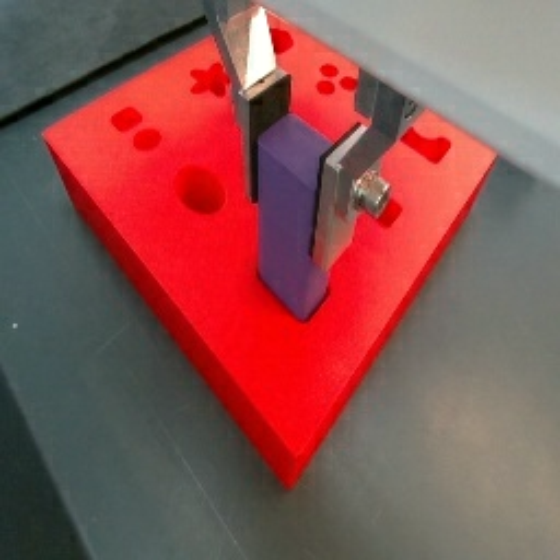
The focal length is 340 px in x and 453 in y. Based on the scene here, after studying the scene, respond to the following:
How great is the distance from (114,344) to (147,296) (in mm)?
30

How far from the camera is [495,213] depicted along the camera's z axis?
11.09 inches

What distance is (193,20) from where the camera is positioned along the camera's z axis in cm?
39.6

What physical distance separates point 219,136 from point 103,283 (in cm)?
10.9

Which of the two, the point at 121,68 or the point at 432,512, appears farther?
the point at 121,68

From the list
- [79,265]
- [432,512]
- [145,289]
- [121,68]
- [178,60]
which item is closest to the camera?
[432,512]

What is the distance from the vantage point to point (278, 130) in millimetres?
136

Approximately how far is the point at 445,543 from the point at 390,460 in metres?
0.037

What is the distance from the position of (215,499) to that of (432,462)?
4.66 inches

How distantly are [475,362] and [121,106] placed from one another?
0.274 meters

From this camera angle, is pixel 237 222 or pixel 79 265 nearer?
pixel 237 222

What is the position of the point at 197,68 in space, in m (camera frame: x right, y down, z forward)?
(-0.060, -0.127, 0.270)

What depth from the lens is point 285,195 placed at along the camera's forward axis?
13.5cm

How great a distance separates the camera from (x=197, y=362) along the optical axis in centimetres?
19.1

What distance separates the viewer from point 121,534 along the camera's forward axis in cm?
16.5

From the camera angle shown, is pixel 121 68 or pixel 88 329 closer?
pixel 88 329

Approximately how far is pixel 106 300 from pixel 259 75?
6.25 inches

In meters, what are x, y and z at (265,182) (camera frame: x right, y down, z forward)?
(-0.003, -0.031, 0.140)

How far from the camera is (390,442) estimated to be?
192 millimetres

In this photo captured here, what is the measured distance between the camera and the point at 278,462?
0.161 m

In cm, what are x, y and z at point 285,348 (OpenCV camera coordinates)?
(0.6, 2.3, 16.1)

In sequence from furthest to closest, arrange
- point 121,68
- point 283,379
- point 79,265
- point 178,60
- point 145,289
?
point 121,68, point 178,60, point 79,265, point 145,289, point 283,379

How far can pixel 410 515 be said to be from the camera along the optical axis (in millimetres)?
175
